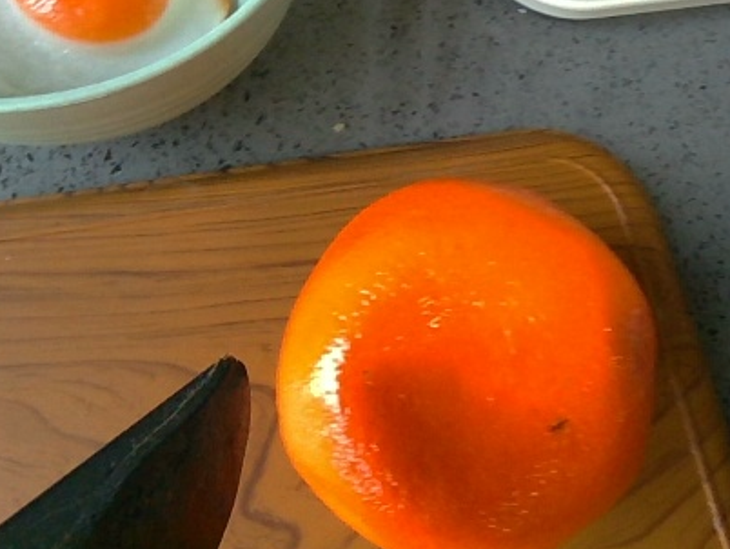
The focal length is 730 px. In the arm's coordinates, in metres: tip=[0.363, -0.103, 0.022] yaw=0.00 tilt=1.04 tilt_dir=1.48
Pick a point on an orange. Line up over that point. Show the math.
Orange: pixel (467, 362)
Going straight down, the gripper lands at: (504, 416)
Gap right in the picture ~ -0.006 m
Gap up in the picture ~ 0.008 m
Picture right, in the arm's axes = (cos(yaw), sin(yaw)) = (cos(0.00), sin(0.00)) = (1.000, 0.000)
Picture up, in the arm's axes = (-sin(yaw), cos(yaw)) = (0.000, 1.000)
Move = gap right * picture right + gap up * picture up = -0.006 * (1.000, 0.000) + 0.008 * (0.000, 1.000) = (-0.006, 0.008) m
Target = tip + move = (0.363, -0.103) + (-0.006, 0.008) = (0.357, -0.095) m
Distance to move = sqrt((-0.006)**2 + 0.008**2) = 0.010 m
Lined up before moving (within 0.02 m)? 0.010 < 0.02, so yes
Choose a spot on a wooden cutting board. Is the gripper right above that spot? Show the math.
Wooden cutting board: pixel (48, 317)
Going straight down, the gripper lands at: (504, 416)
Gap right in the picture ~ -0.094 m
Gap up in the picture ~ 0.031 m
Picture right, in the arm's axes = (cos(yaw), sin(yaw)) = (cos(0.00), sin(0.00)) = (1.000, 0.000)
Picture up, in the arm's axes = (-sin(yaw), cos(yaw)) = (0.000, 1.000)
Move = gap right * picture right + gap up * picture up = -0.094 * (1.000, 0.000) + 0.031 * (0.000, 1.000) = (-0.094, 0.031) m
Target = tip + move = (0.363, -0.103) + (-0.094, 0.031) = (0.269, -0.072) m
Distance to move = sqrt((-0.094)**2 + 0.031**2) = 0.099 m
Lined up (within 0.02 m)? 0.099 >= 0.02, so no
